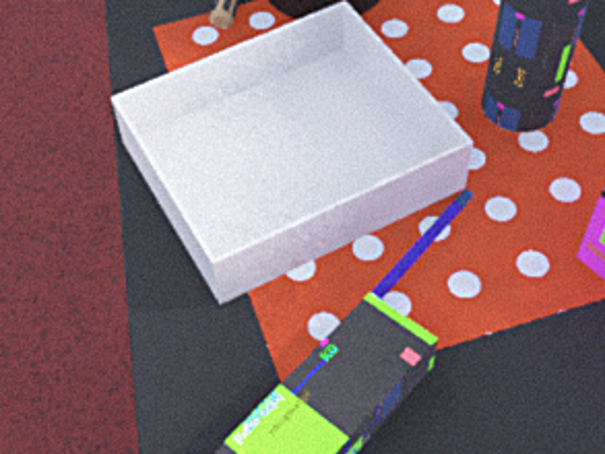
> Checking: how far is the can located at (x=537, y=29) from my camera right now? Give it in mm. No need to be exact. Answer in a sentence.
Relative to the camera, the can located at (x=537, y=29) sits at a depth of 599 mm.
> What depth would a depth sensor at the camera report for the tray located at (x=290, y=147)? Give it in mm. No need to be exact. Answer in a sentence.
The tray located at (x=290, y=147) has a depth from the camera of 673 mm.
> Depth-wise, which is further back, point (x=323, y=384) or the pen located at (x=422, y=244)? Answer in a sentence.
Of point (x=323, y=384) and the pen located at (x=422, y=244), the one with the larger depth is the pen located at (x=422, y=244).
> Estimate the distance between the camera and point (x=300, y=265). Give it in mm. No need to be exact. Tell me briefly.
Point (x=300, y=265) lies at roughly 616 mm from the camera.
